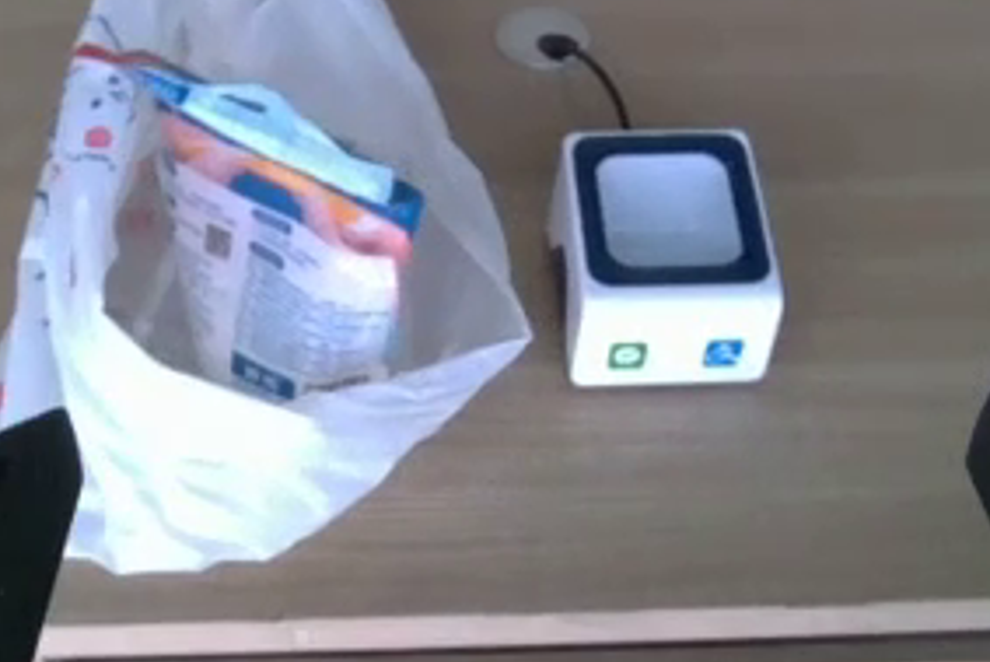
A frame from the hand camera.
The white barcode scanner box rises 2.6 inches from the table.
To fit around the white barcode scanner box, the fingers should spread 3.9 inches.
